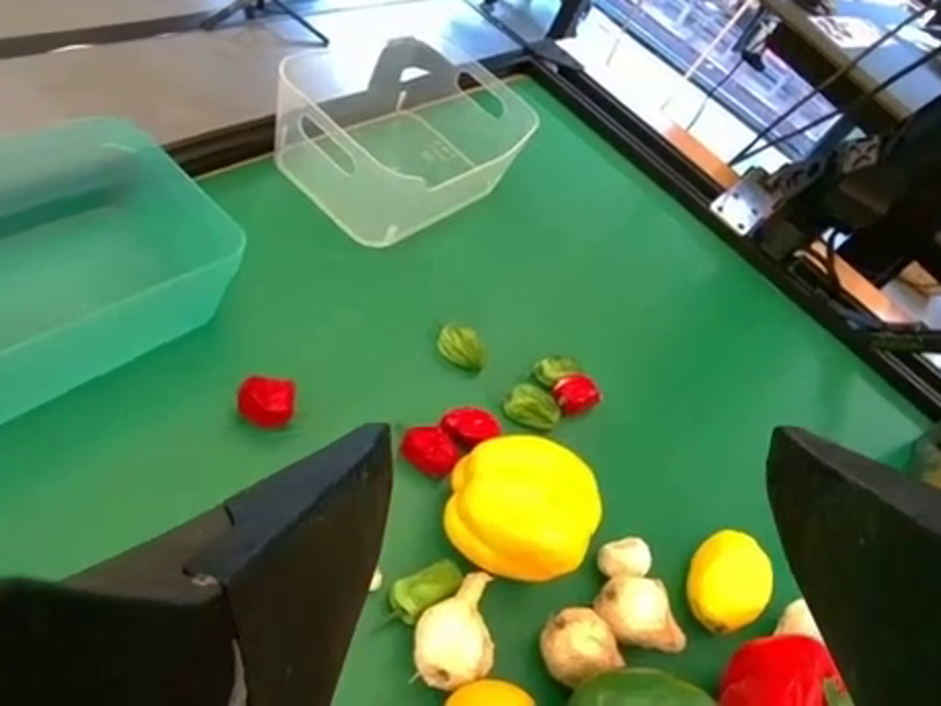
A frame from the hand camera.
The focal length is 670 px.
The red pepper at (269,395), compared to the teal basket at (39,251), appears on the right side in the image.
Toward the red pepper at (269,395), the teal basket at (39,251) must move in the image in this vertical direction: down.
